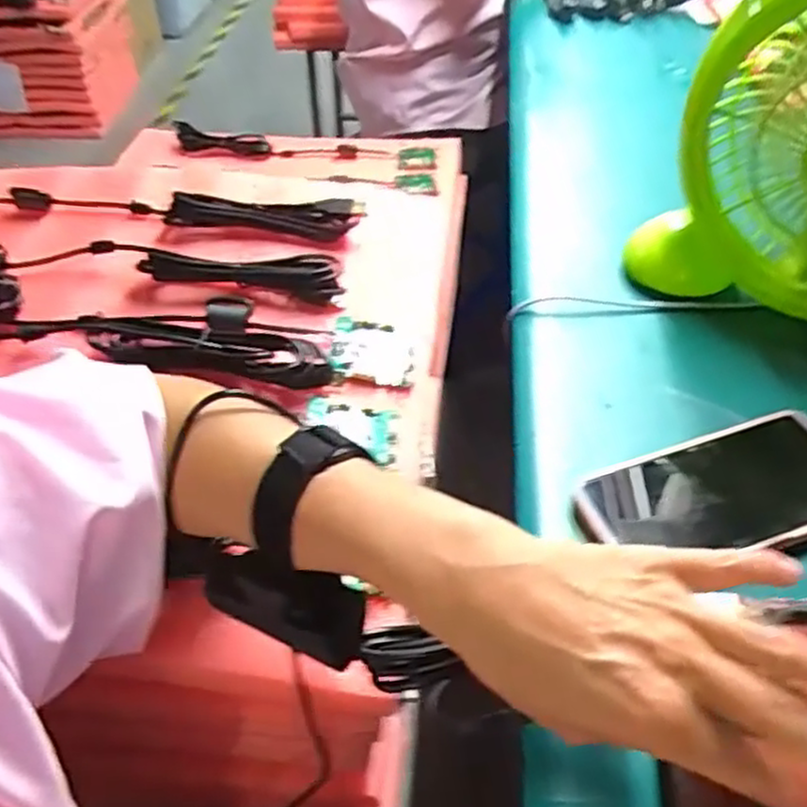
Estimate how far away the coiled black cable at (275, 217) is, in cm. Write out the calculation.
Edge pixels: (164, 213), (358, 222)
Real size ≈ 15.3 cm
Size in the image = √((358 - 164)² + (222 - 213)²) = 194 px
Focal length ≈ 740 px
Depth = focal length · real size / size in the image = 740 · 15.3 / 194 = 58.4 cm
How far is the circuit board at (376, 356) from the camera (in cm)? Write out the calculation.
Edge pixels: (329, 345), (414, 361)
Real size ≈ 6.0 cm
Size in the image = √((414 - 329)² + (361 - 345)²) = 86 px
Depth = focal length · real size / size in the image = 740 · 6.0 / 86 = 51.6 cm
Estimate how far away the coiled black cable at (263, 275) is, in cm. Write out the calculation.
Edge pixels: (140, 271), (338, 278)
Real size ≈ 14.6 cm
Size in the image = √((338 - 140)² + (278 - 271)²) = 198 px
Depth = focal length · real size / size in the image = 740 · 14.6 / 198 = 54.6 cm
